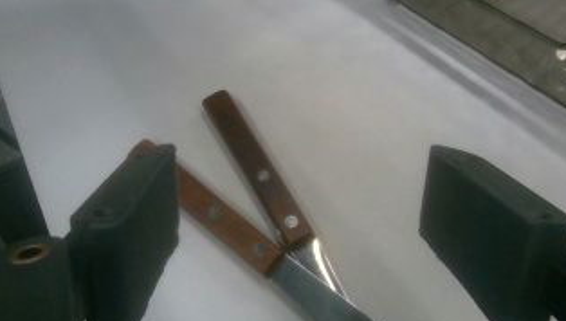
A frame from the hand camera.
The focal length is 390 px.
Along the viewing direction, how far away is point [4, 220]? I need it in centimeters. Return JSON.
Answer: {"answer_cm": 33.5}
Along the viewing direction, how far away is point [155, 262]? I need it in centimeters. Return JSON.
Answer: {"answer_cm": 8.3}
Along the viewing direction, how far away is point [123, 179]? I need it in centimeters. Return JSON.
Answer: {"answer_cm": 8.1}
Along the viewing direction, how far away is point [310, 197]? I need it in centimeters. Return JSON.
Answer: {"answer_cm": 19.2}
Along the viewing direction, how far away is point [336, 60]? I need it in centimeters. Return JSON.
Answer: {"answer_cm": 23.5}
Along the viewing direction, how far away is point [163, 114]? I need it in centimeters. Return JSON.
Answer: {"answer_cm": 22.5}
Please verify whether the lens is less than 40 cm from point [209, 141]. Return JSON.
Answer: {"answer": true}
